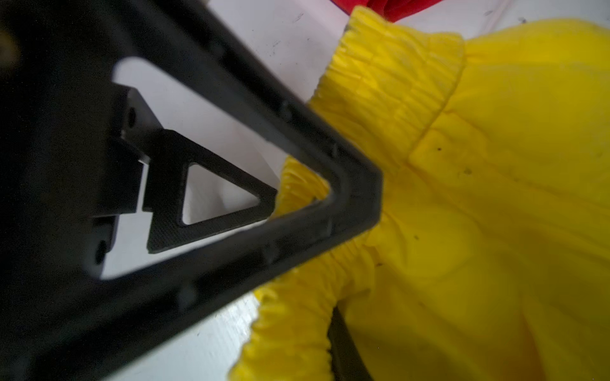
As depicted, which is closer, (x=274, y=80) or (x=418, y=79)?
(x=274, y=80)

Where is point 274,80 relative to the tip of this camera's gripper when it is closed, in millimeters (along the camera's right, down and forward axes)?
(-5, -71, -51)

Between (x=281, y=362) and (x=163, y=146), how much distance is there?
117mm

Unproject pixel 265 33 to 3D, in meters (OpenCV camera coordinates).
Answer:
(-0.037, -0.137, 0.203)

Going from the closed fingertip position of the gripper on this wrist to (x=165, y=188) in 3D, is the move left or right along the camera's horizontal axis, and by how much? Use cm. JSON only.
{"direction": "left", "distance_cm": 7.8}

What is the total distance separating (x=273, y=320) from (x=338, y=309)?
31mm

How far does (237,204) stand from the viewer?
6.17 inches

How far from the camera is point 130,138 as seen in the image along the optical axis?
8.3 cm

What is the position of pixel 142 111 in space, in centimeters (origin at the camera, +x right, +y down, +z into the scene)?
(-7.0, -3.1, 9.3)

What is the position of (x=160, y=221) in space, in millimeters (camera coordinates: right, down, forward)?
(-80, 18, 119)

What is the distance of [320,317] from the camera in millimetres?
71

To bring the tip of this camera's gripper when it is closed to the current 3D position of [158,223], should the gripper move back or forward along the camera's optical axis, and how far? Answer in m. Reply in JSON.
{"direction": "forward", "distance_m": 0.024}

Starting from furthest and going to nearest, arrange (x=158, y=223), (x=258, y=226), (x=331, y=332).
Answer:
(x=158, y=223), (x=331, y=332), (x=258, y=226)

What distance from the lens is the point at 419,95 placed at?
0.287 ft

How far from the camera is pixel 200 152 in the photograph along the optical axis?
0.13 metres

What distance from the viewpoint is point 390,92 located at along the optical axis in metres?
0.08

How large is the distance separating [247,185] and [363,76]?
9.1 cm

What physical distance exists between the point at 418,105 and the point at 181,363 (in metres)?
0.19

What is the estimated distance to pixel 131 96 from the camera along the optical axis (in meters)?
0.08

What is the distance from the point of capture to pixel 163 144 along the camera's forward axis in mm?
121

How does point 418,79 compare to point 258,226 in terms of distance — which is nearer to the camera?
point 258,226

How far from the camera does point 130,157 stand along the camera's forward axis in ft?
0.30

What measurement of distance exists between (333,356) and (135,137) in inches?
4.17

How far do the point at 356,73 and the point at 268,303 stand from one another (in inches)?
3.25

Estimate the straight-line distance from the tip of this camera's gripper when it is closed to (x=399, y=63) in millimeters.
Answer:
104

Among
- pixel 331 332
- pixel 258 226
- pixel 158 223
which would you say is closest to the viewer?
pixel 258 226

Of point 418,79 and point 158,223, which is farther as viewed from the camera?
point 158,223
